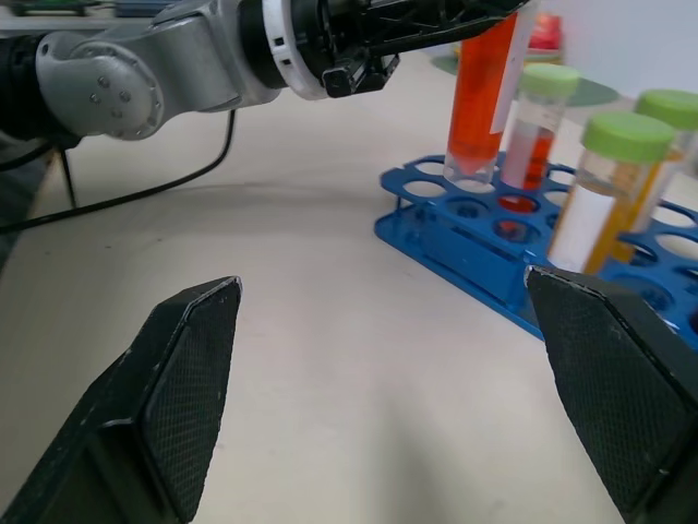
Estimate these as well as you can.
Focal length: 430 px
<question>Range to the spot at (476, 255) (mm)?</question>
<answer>261 millimeters</answer>
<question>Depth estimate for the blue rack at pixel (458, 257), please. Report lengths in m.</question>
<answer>0.273 meters</answer>
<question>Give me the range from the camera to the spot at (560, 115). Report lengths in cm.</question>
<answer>27.0 centimeters</answer>
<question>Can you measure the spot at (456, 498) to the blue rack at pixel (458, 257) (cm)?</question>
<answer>14.5 centimeters</answer>
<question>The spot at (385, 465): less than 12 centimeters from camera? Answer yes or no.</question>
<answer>no</answer>
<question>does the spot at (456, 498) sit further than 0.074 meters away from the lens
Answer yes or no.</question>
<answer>yes</answer>
